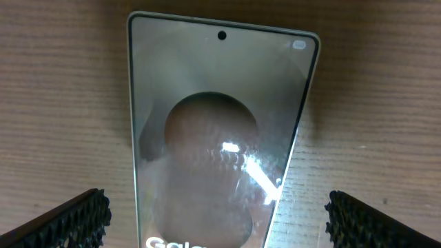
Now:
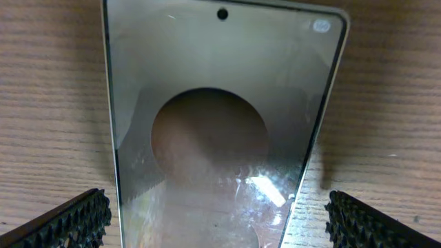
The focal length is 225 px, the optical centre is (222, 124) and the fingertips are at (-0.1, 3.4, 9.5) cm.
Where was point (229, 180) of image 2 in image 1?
[227, 167]
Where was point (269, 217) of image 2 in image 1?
[261, 198]
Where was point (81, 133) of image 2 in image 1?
[105, 129]
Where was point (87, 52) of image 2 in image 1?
[114, 63]
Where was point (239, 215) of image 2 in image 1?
[236, 197]
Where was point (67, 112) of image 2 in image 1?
[94, 111]
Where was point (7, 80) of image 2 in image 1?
[45, 86]
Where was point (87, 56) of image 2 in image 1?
[114, 66]
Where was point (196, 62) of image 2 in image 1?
[201, 71]
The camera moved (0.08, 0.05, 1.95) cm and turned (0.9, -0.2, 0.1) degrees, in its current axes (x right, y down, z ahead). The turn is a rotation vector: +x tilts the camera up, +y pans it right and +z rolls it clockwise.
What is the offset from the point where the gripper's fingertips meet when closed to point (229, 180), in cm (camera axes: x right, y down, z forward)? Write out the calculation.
In image 1: (227, 167)
Lens distortion: small
Without the rotation = (227, 167) rotated by (-0.9, 0.2, -0.1) degrees = (228, 171)
Shift in y = 171 - 180 = -9 px, too small to triangulate
Depth by eye ≈ 9.9 cm
Right of the camera = (x - centre x) * depth / focal length = (229 - 222) * 9.9 / 225 = 0.3 cm
Down from the camera = (y - centre y) * depth / focal length = (180 - 124) * 9.9 / 225 = 2.5 cm
From the fingertips = (right, down, depth) - fingertips = (0.3, 2.5, 9.9) - (-0.1, 3.4, 9.5) = (0.4, -0.9, 0.4) cm
Between the fingers? maybe
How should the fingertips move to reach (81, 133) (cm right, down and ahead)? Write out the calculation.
In image 1: (105, 129)
Lens distortion: small
Without the rotation = (105, 129) rotated by (-0.9, 0.2, -0.1) degrees = (106, 133)
Shift in x = 106 - 81 = 25 px
Pixels from centre = 106 - 222 = -116 px
Depth = (focal length * move right - pixels from centre * move ahead) / shift = (225 * 0.08 - (-116) * 1.95) / 25 = (18 - (-226.2)) / 25 = 244.2 / 25 = 9.8 cm
Right of the camera = (x - centre x) * depth / focal length = (81 - 222) * 9.8 / 225 = -6.1 cm
Down from the camera = (y - centre y) * depth / focal length = (133 - 124) * 9.8 / 225 = 0.4 cm
From the fingertips = (right, down, depth) - fingertips = (-6.1, 0.4, 9.8) - (-0.1, 3.4, 9.5) = (-6.0, -3.0, 0.3) cm
Between the fingers? no
